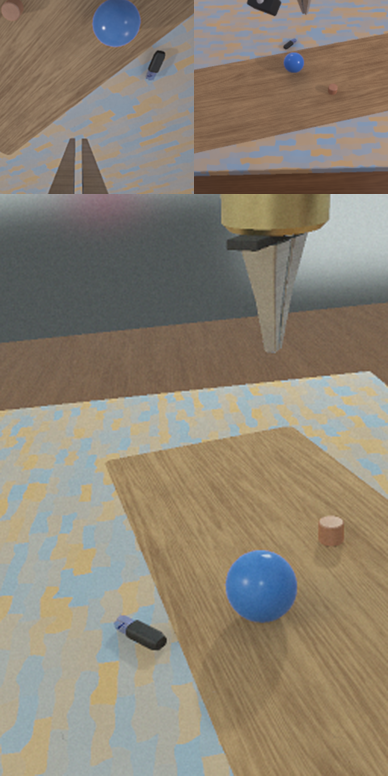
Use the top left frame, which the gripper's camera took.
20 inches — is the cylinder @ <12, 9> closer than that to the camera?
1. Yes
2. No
1

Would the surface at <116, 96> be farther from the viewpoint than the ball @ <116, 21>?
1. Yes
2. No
1

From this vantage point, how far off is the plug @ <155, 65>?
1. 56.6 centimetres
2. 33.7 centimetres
2

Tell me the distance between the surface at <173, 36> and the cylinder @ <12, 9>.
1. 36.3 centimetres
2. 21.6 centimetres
2

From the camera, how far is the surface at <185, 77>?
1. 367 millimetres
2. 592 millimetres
1

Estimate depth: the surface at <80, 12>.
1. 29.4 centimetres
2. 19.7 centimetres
1

